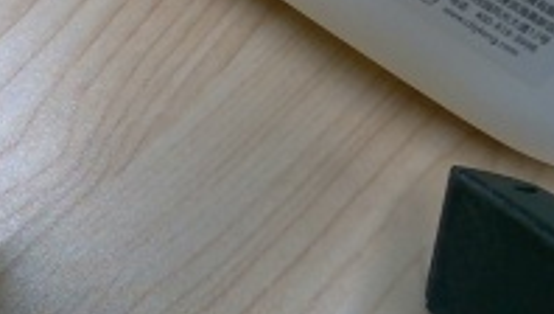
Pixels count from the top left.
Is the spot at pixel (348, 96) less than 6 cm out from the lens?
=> No
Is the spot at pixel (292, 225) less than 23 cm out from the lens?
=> Yes
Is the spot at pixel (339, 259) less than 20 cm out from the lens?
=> Yes
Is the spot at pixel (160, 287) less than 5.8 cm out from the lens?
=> No
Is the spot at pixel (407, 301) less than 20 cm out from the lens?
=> Yes
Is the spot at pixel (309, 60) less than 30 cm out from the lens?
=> Yes
